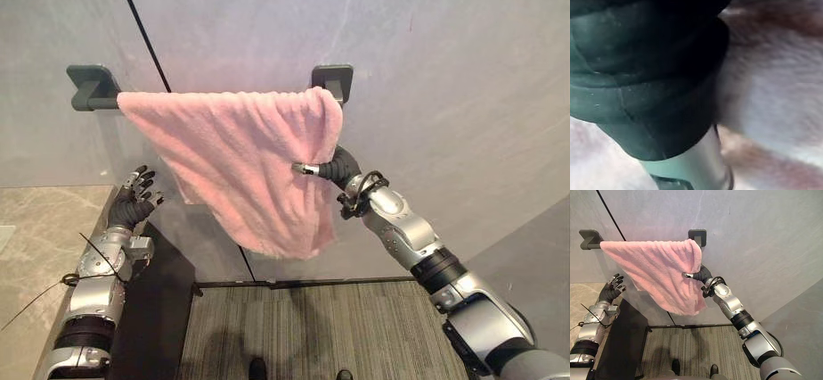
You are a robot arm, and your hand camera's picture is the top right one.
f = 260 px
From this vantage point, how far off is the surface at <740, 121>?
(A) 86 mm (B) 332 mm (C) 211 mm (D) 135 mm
A
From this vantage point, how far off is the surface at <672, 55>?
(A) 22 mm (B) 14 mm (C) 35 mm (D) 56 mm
D
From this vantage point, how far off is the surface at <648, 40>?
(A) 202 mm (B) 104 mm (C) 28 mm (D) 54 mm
D
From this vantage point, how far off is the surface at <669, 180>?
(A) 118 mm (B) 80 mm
B
